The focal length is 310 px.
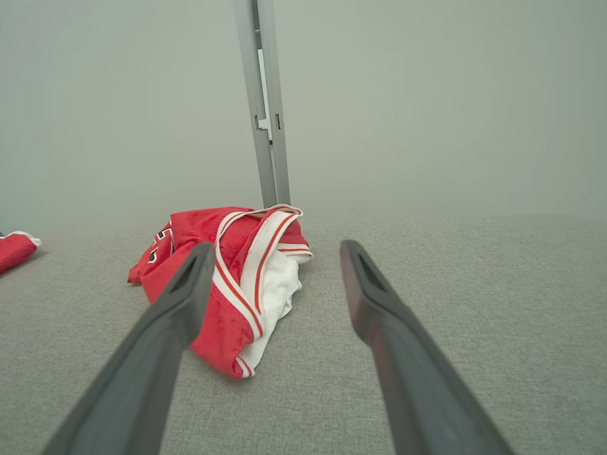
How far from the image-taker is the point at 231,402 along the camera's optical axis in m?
0.225

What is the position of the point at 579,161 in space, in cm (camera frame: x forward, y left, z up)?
(73.5, -60.3, 14.5)

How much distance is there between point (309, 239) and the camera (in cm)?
43.3

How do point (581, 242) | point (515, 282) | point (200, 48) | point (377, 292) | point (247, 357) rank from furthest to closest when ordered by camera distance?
point (200, 48), point (581, 242), point (515, 282), point (247, 357), point (377, 292)

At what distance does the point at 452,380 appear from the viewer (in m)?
0.066

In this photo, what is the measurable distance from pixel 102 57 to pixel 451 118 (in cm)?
84.0

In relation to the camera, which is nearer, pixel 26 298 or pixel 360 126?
pixel 26 298

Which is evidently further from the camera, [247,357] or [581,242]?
[581,242]

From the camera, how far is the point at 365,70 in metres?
0.682

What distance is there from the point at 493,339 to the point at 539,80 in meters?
0.646

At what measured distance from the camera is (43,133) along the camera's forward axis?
2.639 ft

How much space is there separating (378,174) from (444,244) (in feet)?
1.317

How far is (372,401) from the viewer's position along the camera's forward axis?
225 mm

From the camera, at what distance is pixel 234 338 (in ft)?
0.768

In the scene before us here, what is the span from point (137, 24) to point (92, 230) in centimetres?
50.3

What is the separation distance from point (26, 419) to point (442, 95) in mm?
826

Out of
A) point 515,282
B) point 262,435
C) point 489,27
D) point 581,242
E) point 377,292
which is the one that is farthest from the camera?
point 489,27

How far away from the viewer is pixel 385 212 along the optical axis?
823 millimetres

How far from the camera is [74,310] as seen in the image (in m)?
0.319

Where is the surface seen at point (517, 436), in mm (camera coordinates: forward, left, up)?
(203, -132, -130)

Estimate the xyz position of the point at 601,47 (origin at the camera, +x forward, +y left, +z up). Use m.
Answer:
(0.636, -0.577, 0.350)

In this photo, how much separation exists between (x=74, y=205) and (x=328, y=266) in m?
0.933
